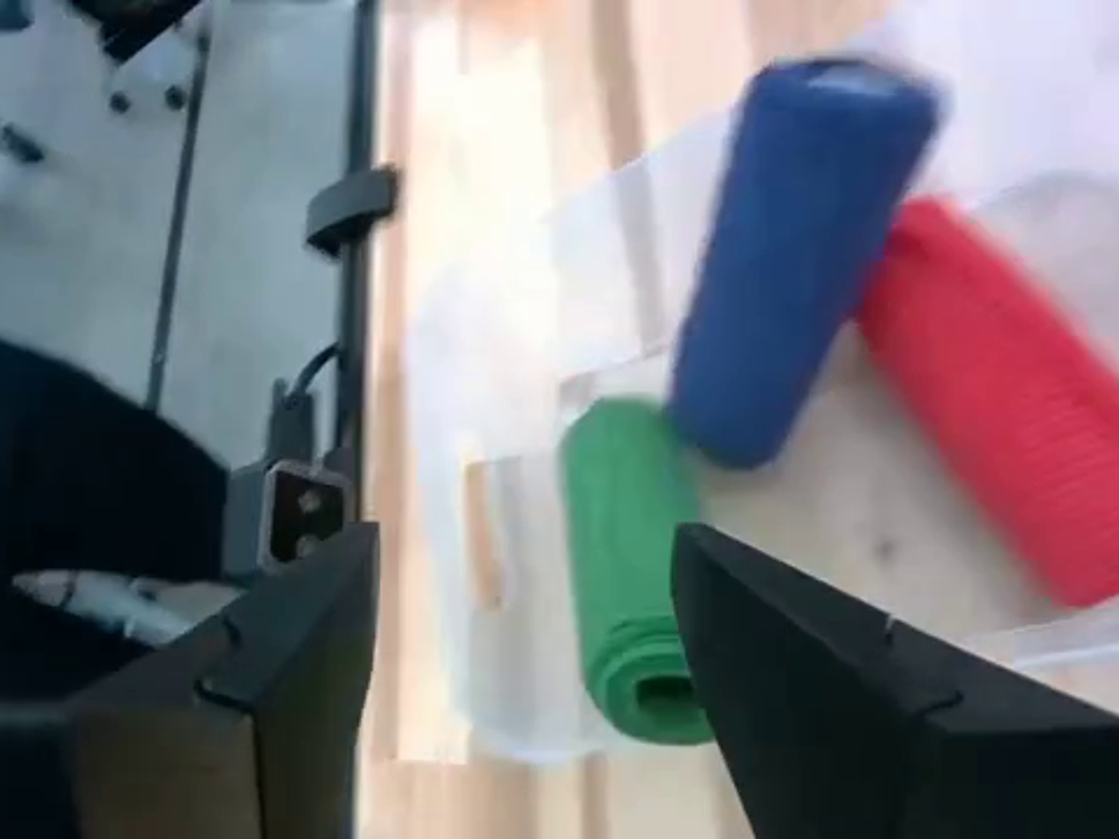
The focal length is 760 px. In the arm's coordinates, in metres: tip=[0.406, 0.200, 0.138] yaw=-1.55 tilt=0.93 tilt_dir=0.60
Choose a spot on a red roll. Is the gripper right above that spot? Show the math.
Red roll: pixel (1068, 457)
Going straight down, the gripper lands at: (789, 634)
Gap right in the image ≈ 0.072 m
Gap up in the image ≈ 0.029 m
Image right, in the arm's axes = (cos(yaw), sin(yaw)) = (cos(-1.55), sin(-1.55)) = (0.021, -1.000)
Image up, in the arm's axes = (-sin(yaw), cos(yaw)) = (1.000, 0.021)
Move = gap right * image right + gap up * image up = 0.072 * (0.021, -1.000) + 0.029 * (1.000, 0.021) = (0.031, -0.071) m
Target = tip + move = (0.406, 0.200) + (0.031, -0.071) = (0.437, 0.129) m
Distance to move = sqrt(0.031^2 + (-0.071)^2) = 0.077 m
Lined up (within 0.02 m)? 0.077 >= 0.02, so no
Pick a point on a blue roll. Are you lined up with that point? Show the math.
Blue roll: pixel (835, 127)
Going straight down, the gripper lands at: (789, 634)
Gap right in the image ≈ 0.047 m
Gap up in the image ≈ 0.091 m
Image right, in the arm's axes = (cos(yaw), sin(yaw)) = (cos(-1.55), sin(-1.55)) = (0.021, -1.000)
Image up, in the arm's axes = (-sin(yaw), cos(yaw)) = (1.000, 0.021)
Move = gap right * image right + gap up * image up = 0.047 * (0.021, -1.000) + 0.091 * (1.000, 0.021) = (0.092, -0.045) m
Target = tip + move = (0.406, 0.200) + (0.092, -0.045) = (0.498, 0.155) m
Distance to move = sqrt(0.092^2 + (-0.045)^2) = 0.102 m
Lined up (within 0.02 m)? 0.102 >= 0.02, so no
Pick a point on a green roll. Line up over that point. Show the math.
Green roll: pixel (628, 481)
Going straight down, the gripper lands at: (789, 634)
Gap right in the image ≈ -0.021 m
Gap up in the image ≈ 0.035 m
Image right, in the arm's axes = (cos(yaw), sin(yaw)) = (cos(-1.55), sin(-1.55)) = (0.021, -1.000)
Image up, in the arm's axes = (-sin(yaw), cos(yaw)) = (1.000, 0.021)
Move = gap right * image right + gap up * image up = -0.021 * (0.021, -1.000) + 0.035 * (1.000, 0.021) = (0.035, 0.022) m
Target = tip + move = (0.406, 0.200) + (0.035, 0.022) = (0.441, 0.222) m
Distance to move = sqrt(0.035^2 + 0.022^2) = 0.041 m
Lined up before moving (within 0.02 m)? 0.041 >= 0.02, so no
